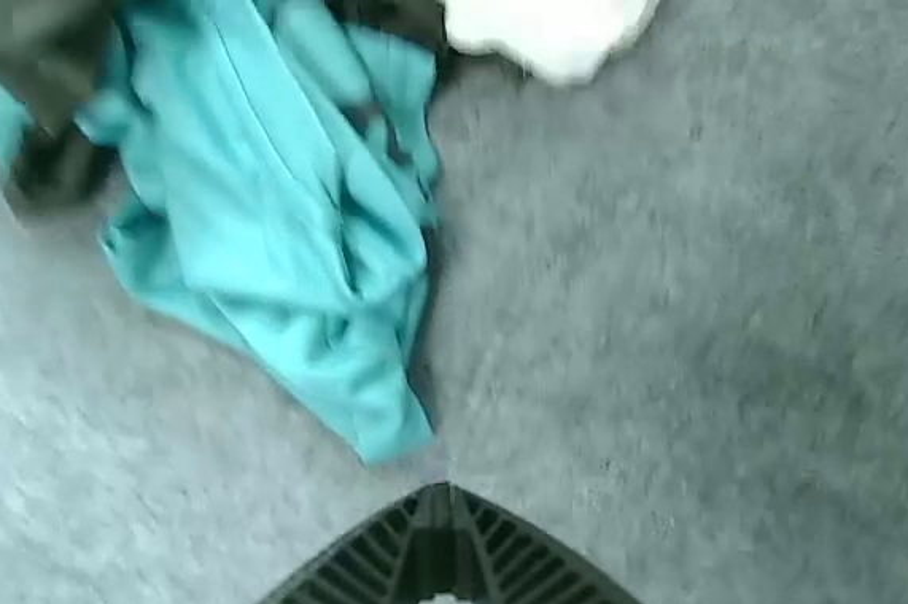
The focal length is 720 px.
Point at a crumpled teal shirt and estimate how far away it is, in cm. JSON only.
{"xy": [274, 223], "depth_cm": 25.2}
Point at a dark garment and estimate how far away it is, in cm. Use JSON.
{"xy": [43, 72], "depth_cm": 23.2}
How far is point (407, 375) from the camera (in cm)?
28.5
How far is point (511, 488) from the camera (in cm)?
28.2
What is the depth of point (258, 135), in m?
0.246
